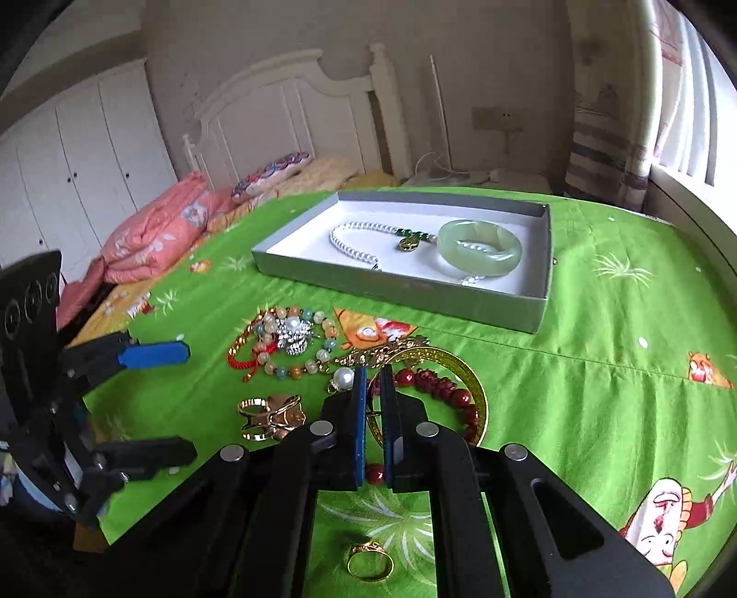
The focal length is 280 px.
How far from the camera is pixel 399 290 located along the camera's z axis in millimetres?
213

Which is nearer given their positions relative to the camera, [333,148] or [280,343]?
[280,343]

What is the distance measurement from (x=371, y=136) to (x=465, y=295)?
1064 mm

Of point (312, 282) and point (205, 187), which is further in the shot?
point (205, 187)

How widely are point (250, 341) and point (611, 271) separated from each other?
0.340 m

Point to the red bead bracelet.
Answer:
(442, 384)

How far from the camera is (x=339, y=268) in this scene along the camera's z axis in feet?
0.762

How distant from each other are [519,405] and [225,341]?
0.792 feet

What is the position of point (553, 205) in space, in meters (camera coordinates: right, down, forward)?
(0.251, -0.136, 0.315)

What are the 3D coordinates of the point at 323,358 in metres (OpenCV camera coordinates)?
(-0.033, 0.037, 0.190)

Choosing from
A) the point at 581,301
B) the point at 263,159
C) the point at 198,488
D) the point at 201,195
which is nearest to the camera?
the point at 198,488

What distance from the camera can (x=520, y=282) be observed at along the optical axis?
0.214m

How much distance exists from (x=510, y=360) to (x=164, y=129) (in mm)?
2589

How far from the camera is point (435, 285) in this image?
0.627 feet

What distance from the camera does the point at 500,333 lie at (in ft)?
0.589

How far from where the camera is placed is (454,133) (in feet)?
2.918

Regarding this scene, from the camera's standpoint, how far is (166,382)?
209 mm

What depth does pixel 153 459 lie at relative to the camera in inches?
3.26
